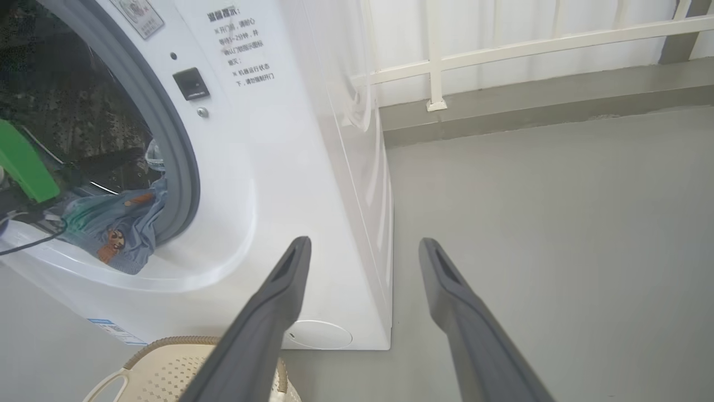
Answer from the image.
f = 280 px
[INFO] spatial distance the spot at (135, 73) to the clothes at (120, 229): 7.8 inches.
[INFO] spatial distance the spot at (283, 274) to the white railing at (502, 50): 44.8 inches.
[INFO] spatial distance the spot at (444, 118) to the spot at (401, 196): 14.9 inches.
[INFO] spatial distance the spot at (188, 269) to the spot at (173, 299): 2.8 inches.
[INFO] the clothes at (120, 229)/the spot at (173, 299) farther from lens: The spot at (173, 299).
[INFO] depth to the white railing at (502, 50): 35.4 inches.
[INFO] d_depth(the spot at (401, 196), the spot at (283, 274)): 28.3 inches.
